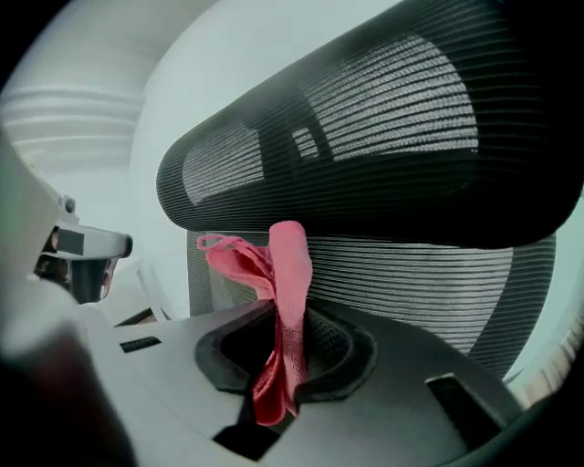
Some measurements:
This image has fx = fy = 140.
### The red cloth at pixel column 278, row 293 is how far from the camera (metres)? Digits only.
0.089

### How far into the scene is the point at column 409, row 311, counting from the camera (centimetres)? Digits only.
7.8

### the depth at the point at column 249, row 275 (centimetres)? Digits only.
11.0

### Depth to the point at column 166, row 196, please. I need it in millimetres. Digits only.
154

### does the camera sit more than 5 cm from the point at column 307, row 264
Yep

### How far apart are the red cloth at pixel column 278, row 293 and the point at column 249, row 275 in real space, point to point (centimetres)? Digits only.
3.4

